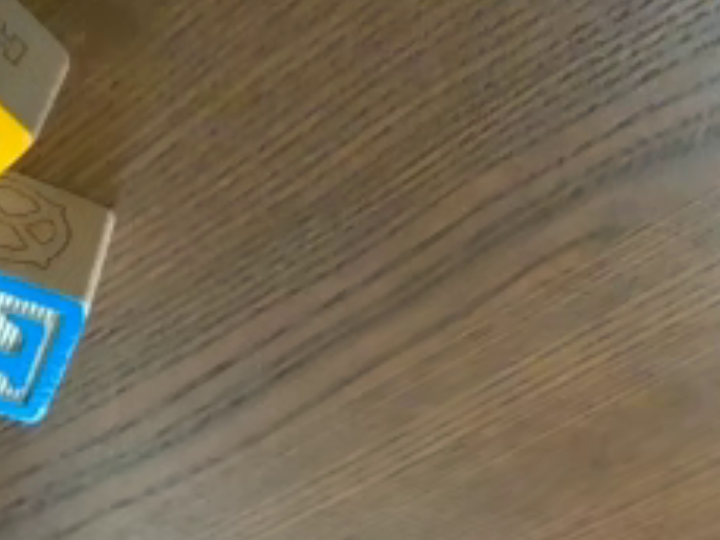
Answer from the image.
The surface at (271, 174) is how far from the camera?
Depth: 7.4 in.
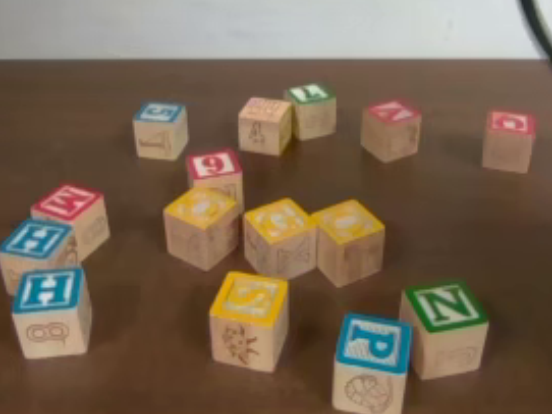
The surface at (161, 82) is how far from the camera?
Depth: 22.7 in.
